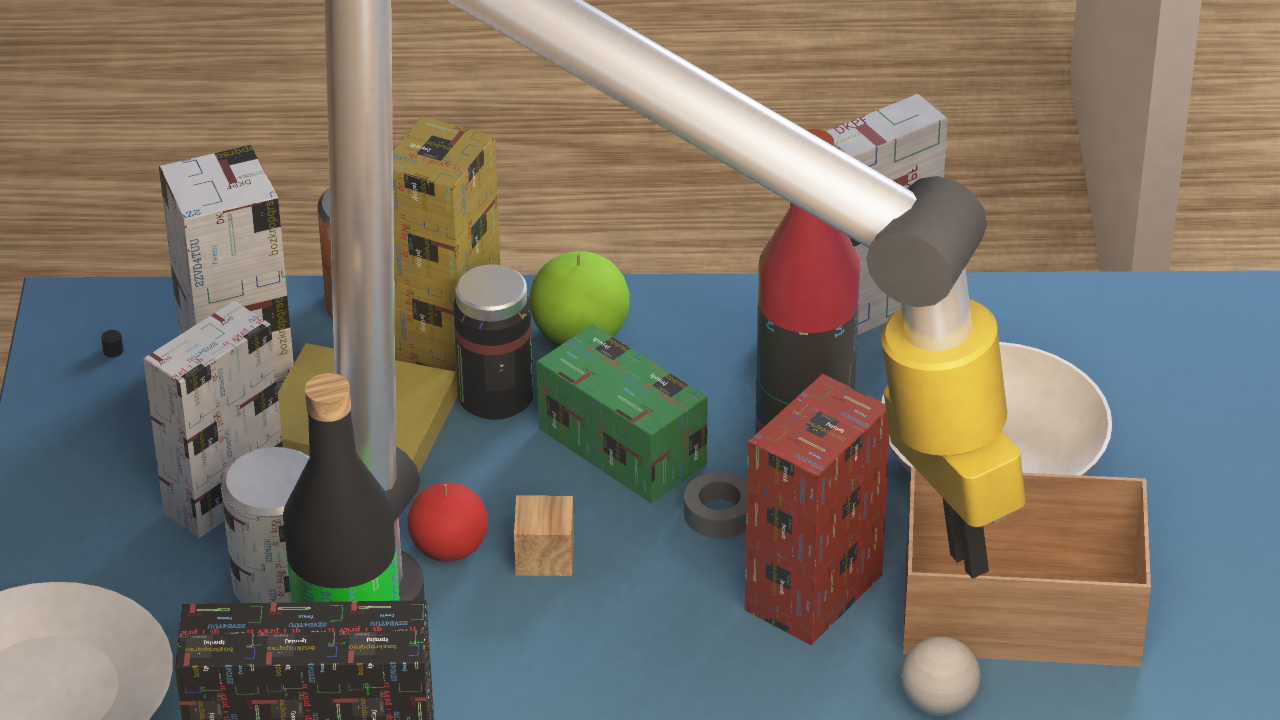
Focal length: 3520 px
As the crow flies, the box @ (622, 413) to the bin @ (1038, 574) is 34cm.
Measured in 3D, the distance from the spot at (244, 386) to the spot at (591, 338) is 28cm.
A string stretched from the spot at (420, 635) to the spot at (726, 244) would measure 187cm.
